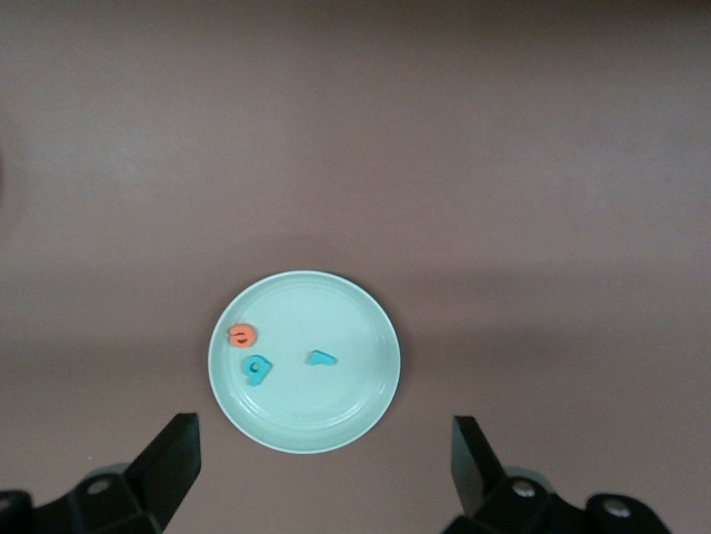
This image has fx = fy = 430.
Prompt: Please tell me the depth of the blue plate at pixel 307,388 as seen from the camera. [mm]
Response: 471

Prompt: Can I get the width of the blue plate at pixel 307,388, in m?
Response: 0.197

